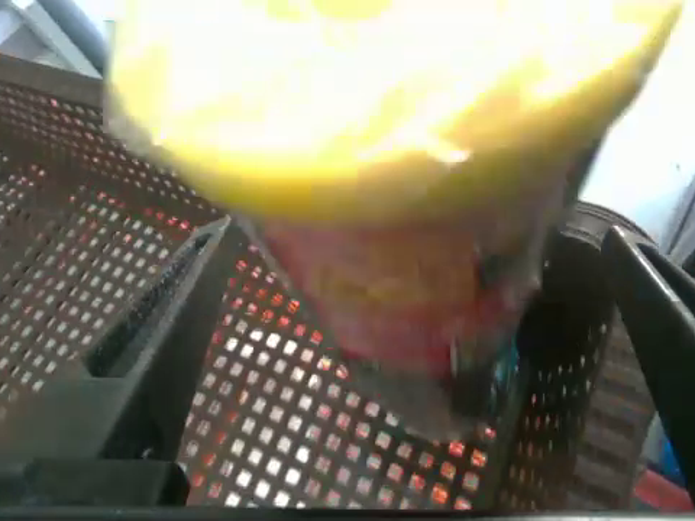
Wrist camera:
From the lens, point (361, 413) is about 26.2 cm away.
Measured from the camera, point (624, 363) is 16.5 cm away.
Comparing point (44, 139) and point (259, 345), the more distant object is point (44, 139).
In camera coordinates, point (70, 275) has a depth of 34.3 cm.
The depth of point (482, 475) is 22.9 cm.
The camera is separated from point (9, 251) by 36.9 cm.
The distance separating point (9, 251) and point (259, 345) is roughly 22.0 cm.
